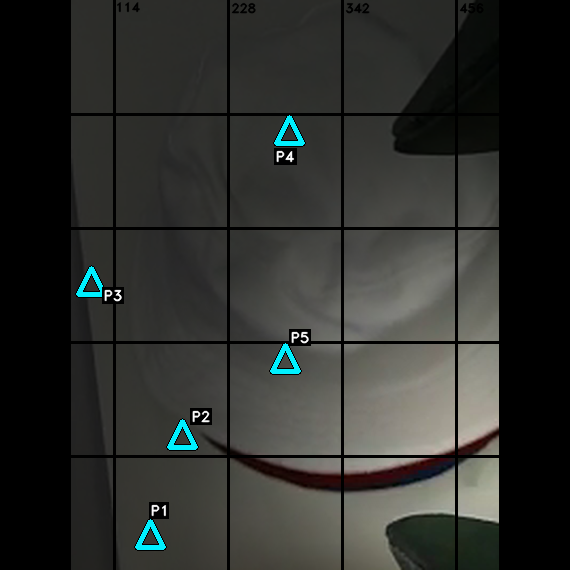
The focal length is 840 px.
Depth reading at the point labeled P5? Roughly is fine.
about 36 cm
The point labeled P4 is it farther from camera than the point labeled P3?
no
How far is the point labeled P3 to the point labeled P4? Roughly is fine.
about 38 cm
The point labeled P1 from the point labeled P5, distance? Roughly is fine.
about 29 cm
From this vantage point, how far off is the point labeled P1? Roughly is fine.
about 59 cm
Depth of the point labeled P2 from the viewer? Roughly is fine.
about 60 cm
